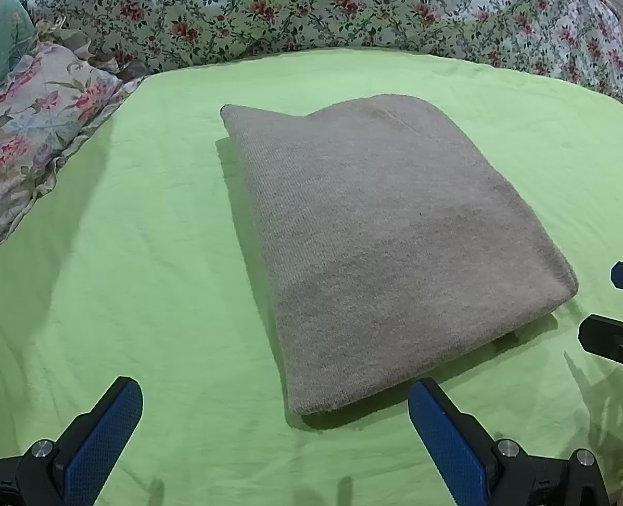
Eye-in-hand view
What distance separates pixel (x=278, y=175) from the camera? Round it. 9 inches
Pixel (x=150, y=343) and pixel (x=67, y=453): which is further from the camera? pixel (x=150, y=343)
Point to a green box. I don't see the green box anywhere in the frame.
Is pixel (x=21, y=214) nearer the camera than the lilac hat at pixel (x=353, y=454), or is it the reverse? I can't answer that: there isn't a lilac hat in the photo.
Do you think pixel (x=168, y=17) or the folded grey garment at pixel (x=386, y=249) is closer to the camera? the folded grey garment at pixel (x=386, y=249)
